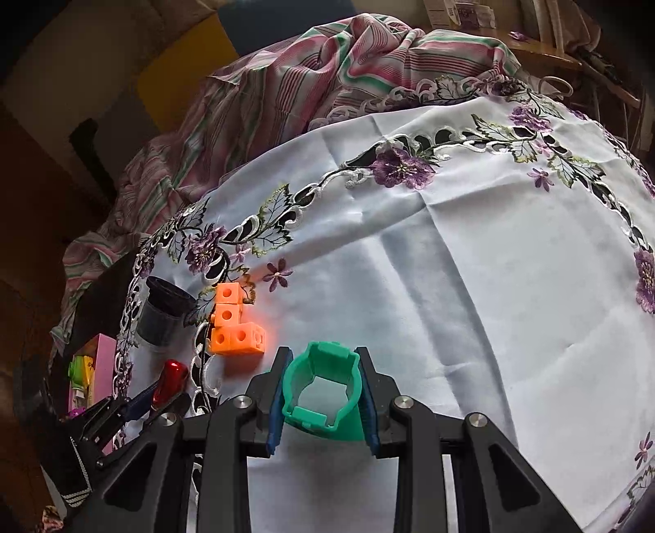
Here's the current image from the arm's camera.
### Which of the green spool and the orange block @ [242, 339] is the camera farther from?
The orange block

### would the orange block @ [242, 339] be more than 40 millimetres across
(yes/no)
No

